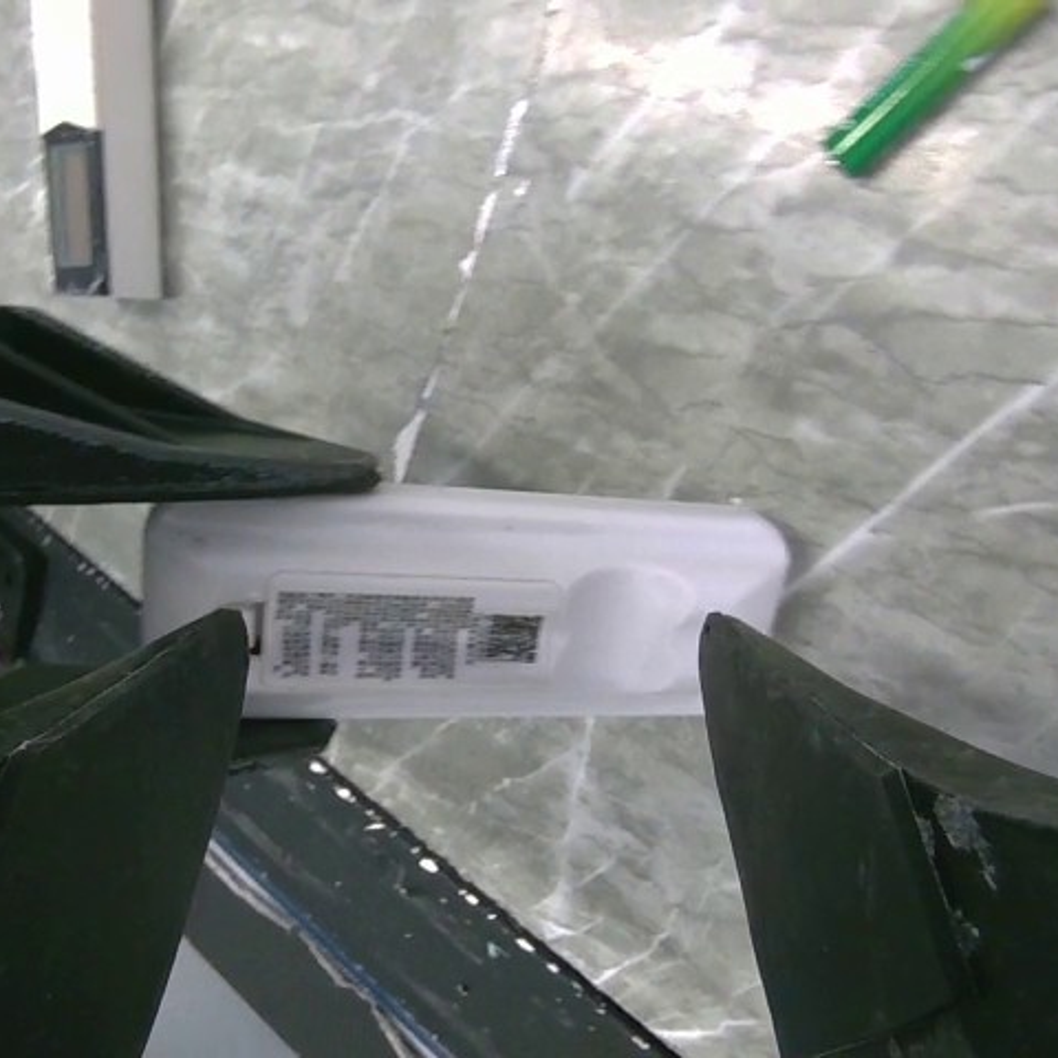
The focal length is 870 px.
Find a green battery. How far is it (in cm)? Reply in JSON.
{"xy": [966, 42], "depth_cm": 16.0}
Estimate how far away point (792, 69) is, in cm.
18.3
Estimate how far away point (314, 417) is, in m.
0.27
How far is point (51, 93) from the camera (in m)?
0.28
